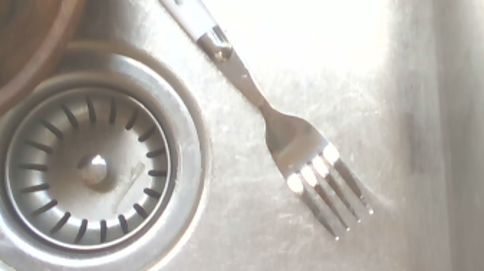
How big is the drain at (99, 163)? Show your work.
Actual size ~ 7.7 cm
Edges: (11, 197), (165, 139)
Apparent size = sqrt((165 - 11)**2 + (197 - 139)**2) = 165 px
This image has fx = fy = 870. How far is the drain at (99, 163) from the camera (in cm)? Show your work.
Distance = focal length * actual size / apparent size = 870 * 7.7 / 165 = 40.6 cm
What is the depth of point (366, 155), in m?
0.408
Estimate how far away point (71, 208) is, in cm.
41.7
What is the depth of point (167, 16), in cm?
41.4
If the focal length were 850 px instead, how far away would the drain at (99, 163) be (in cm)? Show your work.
Distance = focal length * actual size / apparent size = 850 * 7.7 / 165 = 39.7 cm
